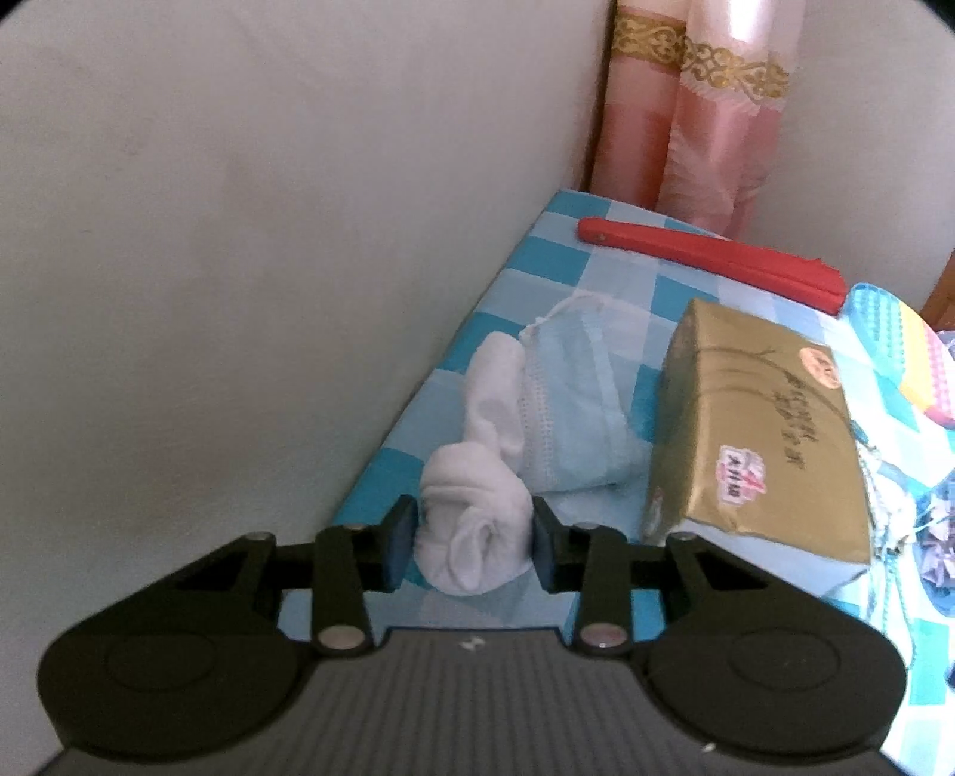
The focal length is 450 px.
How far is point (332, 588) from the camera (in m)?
0.072
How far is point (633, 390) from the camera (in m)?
0.247
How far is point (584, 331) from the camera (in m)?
0.212
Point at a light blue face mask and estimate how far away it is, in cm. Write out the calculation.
Pixel: (578, 437)
Opposite edges: (546, 317), (584, 487)
Size in the image = √((584 − 546)² + (487 − 317)²) = 174 px
Physical size ≈ 8.7 cm
Depth = focal length × physical size ÷ size in the image = 450 × 8.7 ÷ 174 = 22.5 cm
